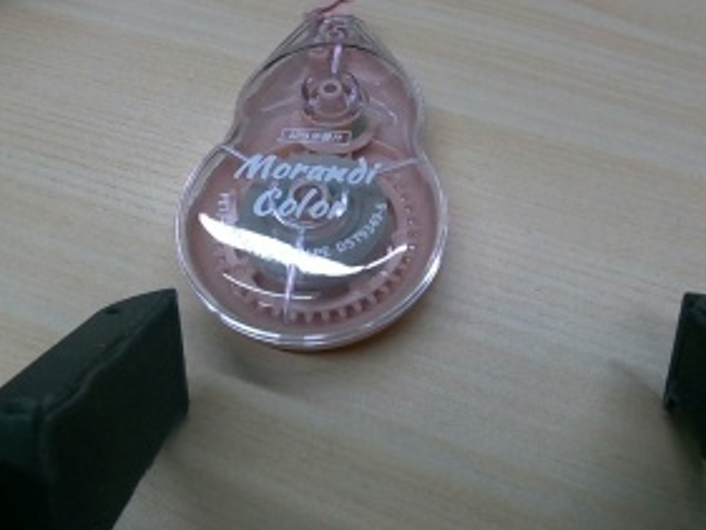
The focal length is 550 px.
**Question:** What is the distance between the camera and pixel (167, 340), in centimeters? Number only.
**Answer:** 8.1

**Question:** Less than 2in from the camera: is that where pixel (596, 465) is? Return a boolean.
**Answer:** false

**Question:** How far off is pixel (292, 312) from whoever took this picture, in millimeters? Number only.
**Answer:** 101

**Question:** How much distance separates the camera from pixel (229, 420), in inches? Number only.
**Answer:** 4.0

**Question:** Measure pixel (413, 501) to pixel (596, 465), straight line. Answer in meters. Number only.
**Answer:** 0.033

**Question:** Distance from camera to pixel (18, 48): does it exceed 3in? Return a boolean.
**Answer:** true

